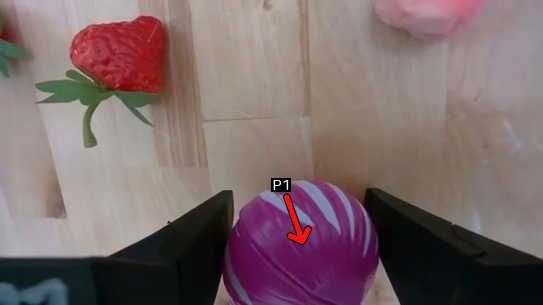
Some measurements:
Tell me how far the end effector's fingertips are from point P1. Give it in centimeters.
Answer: 3.4 cm
